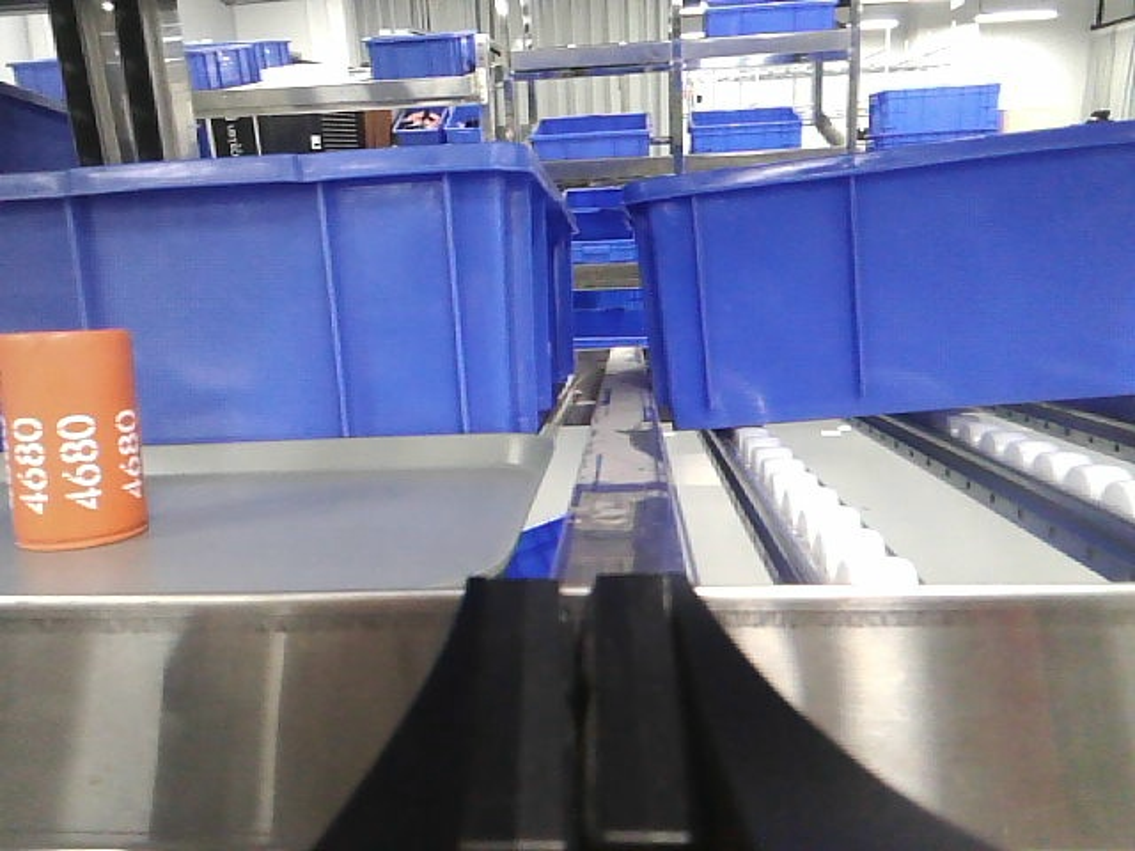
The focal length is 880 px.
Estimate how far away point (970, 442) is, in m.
0.525
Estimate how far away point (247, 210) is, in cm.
46.0
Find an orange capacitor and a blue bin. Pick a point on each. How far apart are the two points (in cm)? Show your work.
Orange capacitor: at (77, 442), depth ≈ 32.5 cm
Blue bin: at (268, 302), depth ≈ 47.1 cm
Gap across the image ≈ 7.1 cm
Depth gap = 47.1 − 32.5 = 14.6 cm
Distance = √(gap across the image² + depth gap²) = √(7.1² + 14.6²) = 16.2 cm
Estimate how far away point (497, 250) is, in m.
0.457
